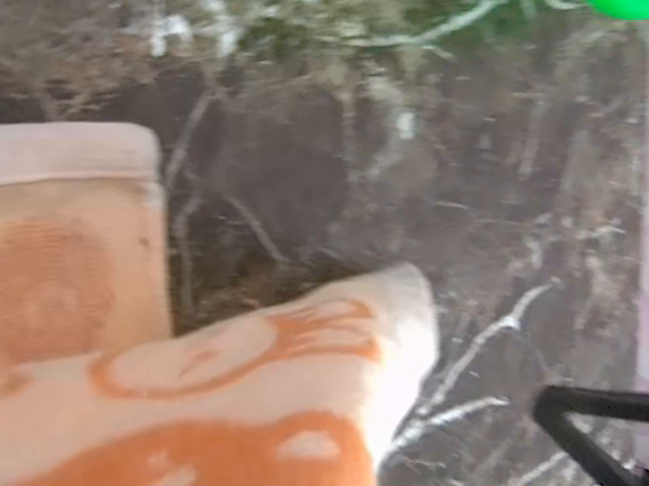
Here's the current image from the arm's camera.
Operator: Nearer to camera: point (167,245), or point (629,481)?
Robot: point (167,245)
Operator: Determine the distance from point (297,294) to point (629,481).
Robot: approximately 16.5 cm
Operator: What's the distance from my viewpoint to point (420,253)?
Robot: approximately 32.3 cm
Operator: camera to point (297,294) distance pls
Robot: approximately 26.6 cm
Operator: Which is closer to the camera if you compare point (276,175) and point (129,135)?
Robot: point (129,135)
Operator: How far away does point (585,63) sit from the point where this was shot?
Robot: approximately 42.8 cm
